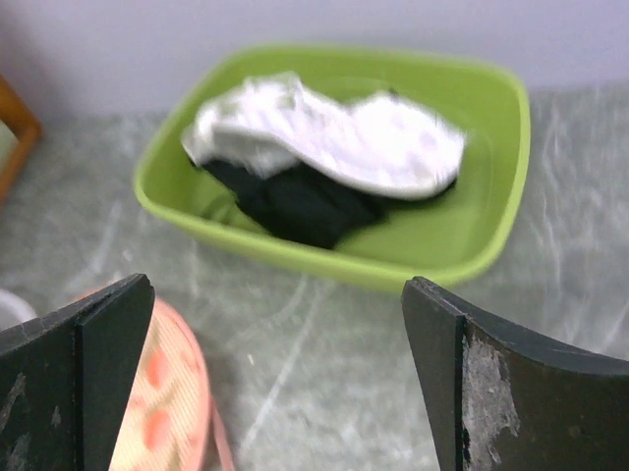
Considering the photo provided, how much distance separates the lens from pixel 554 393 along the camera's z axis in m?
0.065

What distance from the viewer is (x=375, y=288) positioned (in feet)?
1.291

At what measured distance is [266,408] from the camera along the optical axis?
0.354 meters

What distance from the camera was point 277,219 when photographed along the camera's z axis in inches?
15.37

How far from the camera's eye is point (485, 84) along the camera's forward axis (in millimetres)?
450

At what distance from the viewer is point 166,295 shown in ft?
1.410

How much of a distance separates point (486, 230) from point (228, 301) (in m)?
0.253

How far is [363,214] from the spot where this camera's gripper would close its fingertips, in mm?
242

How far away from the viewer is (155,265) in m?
0.452

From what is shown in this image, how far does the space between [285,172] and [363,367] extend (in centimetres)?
19.5

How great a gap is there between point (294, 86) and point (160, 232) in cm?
21.9

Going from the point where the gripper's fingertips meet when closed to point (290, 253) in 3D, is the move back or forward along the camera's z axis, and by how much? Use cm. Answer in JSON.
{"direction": "forward", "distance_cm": 19.6}

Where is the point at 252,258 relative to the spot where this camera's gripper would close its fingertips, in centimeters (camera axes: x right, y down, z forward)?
(-5.2, 0.6, 29.1)

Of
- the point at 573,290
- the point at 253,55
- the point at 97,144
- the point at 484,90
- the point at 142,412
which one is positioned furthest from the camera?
the point at 97,144

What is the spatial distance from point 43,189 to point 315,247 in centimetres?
39.2

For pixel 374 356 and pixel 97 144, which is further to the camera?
pixel 97 144

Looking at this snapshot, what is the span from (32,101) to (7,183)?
0.159 metres

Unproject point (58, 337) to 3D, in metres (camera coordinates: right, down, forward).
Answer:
(-0.055, 0.022, 0.088)

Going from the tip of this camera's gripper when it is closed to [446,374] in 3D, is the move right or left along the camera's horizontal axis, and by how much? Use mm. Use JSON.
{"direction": "right", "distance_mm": 46}

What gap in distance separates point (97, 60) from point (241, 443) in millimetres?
516

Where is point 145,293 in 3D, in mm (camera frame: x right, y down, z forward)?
(-57, 20, 141)

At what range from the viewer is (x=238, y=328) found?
399mm

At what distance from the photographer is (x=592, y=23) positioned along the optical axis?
47.5cm

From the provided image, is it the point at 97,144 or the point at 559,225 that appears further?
the point at 97,144

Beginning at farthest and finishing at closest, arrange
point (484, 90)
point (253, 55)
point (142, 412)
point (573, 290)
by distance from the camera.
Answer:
point (253, 55), point (484, 90), point (573, 290), point (142, 412)

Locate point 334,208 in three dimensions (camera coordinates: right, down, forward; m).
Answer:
(0.017, -0.024, 0.375)

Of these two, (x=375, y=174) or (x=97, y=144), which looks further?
(x=97, y=144)
